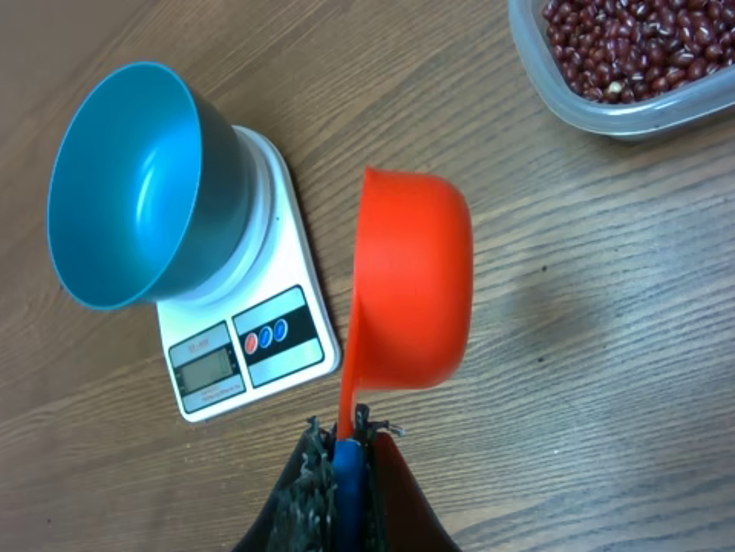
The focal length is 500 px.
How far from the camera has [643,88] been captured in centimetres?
22.8

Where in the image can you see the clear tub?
(642, 114)

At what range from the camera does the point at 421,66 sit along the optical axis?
0.342 meters

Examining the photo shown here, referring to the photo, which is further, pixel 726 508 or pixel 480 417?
pixel 480 417

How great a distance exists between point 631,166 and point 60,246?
38.0 cm

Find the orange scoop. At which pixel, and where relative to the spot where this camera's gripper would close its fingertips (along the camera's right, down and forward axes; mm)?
(411, 276), offset (10, -34, 7)

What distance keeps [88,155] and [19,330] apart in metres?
0.307

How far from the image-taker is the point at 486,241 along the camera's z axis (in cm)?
30.3

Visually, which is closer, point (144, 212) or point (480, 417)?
point (480, 417)

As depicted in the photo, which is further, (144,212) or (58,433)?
(58,433)

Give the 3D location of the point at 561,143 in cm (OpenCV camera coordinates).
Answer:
(11.2, -7.7, 28.8)

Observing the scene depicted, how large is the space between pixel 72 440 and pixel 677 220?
53.8 cm

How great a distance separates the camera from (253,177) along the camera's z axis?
0.346 metres

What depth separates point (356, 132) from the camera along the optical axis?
0.362m

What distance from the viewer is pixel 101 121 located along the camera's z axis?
0.364m

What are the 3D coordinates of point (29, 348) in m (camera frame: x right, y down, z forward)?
(-0.374, 0.081, 0.544)

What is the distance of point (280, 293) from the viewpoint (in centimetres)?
34.9

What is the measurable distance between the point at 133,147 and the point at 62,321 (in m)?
0.245

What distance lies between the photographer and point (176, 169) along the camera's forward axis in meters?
0.388
